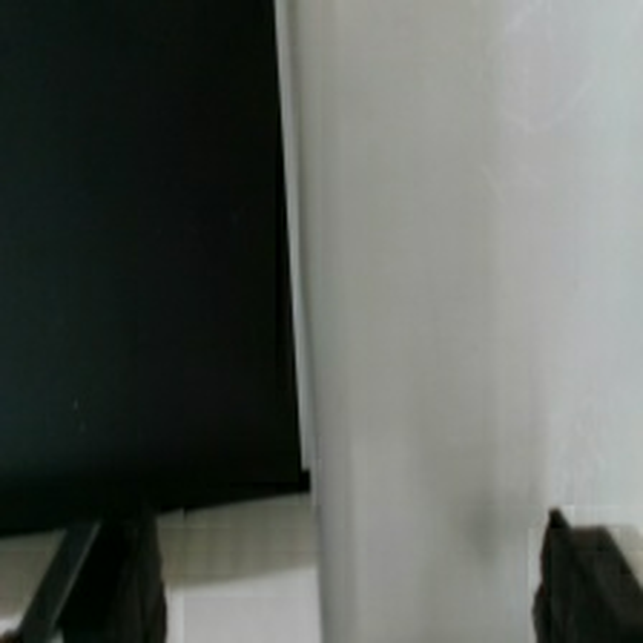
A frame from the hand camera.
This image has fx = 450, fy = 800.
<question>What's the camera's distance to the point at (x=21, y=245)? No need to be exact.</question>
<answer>16 cm</answer>
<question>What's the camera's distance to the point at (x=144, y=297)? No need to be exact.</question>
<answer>17 cm</answer>
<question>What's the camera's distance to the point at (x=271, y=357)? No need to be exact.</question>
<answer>18 cm</answer>
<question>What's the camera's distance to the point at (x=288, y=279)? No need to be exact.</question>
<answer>18 cm</answer>
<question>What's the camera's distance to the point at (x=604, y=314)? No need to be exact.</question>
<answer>18 cm</answer>
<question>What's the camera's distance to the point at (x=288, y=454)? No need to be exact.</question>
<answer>19 cm</answer>
